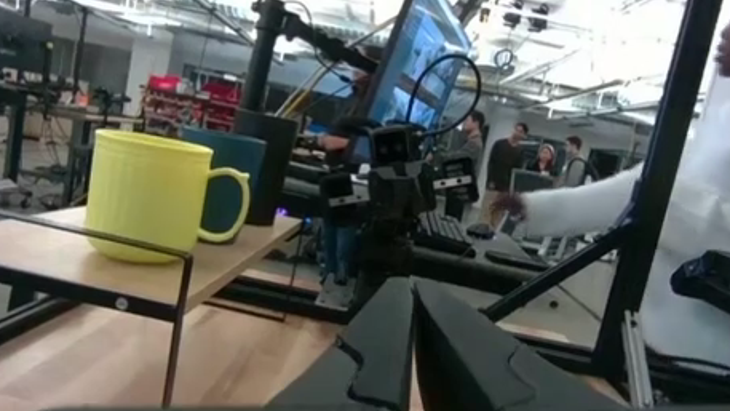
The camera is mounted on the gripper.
In this picture, how far from the camera is pixel (521,35)? Give it in m. Reply in plain English. The z-distance from the camera to pixel (521,35) is 4.87 metres.
Range to pixel (372,256)? Give it in m. Reply in plain English. The distance between the lens and pixel (372,256) is 0.75 metres.
depth from camera for pixel (396,35)
Give it in m. Reply in plain English. The camera sees pixel (396,35) at a depth of 1.05 metres.
How far does the camera sit from pixel (574,79)? Give it in m. Reply in plain English. Pixel (574,79) sits 4.85 metres from the camera.
Say which is nearer to the lens: pixel (706,269) or pixel (545,16). Reply in plain English. From the camera's viewpoint, the closer of pixel (706,269) and pixel (545,16) is pixel (706,269).
Tell me how far it is between pixel (574,79) and pixel (372,256). Give it in m. Reply in plain English. From pixel (574,79) to pixel (372,256) it is 4.71 metres.
